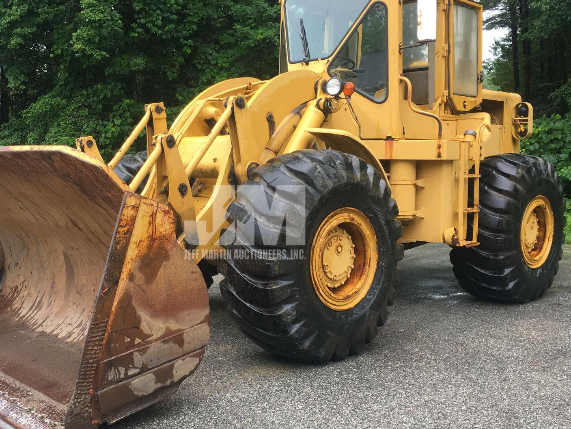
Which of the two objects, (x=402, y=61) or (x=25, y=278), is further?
(x=402, y=61)

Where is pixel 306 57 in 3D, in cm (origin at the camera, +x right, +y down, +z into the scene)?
(17, -128, 495)

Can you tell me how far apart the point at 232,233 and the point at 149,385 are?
98cm

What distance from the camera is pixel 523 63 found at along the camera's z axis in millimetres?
23142

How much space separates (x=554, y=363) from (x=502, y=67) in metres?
26.0

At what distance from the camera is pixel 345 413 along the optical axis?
3.01 m

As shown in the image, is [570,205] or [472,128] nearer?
[472,128]

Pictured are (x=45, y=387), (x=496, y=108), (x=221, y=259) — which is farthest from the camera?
(x=496, y=108)

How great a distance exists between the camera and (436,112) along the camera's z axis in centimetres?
517

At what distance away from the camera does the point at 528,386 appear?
342cm

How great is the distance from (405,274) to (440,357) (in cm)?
277

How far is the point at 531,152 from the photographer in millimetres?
11252

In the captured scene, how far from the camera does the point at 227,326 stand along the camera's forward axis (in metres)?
4.52

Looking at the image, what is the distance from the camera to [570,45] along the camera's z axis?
632 inches

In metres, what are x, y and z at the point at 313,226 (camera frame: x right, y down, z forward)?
(0.16, 0.07, 3.49)

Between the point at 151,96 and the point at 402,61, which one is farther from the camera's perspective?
the point at 151,96

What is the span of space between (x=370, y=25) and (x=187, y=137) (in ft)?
5.45

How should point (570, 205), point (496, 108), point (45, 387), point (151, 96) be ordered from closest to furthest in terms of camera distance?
point (45, 387) → point (496, 108) → point (570, 205) → point (151, 96)

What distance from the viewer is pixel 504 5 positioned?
1766 centimetres

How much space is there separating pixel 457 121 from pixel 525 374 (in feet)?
8.42

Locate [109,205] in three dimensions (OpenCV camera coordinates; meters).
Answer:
(-0.85, -0.04, 2.86)

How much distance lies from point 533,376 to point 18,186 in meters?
3.14

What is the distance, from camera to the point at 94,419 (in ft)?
8.44
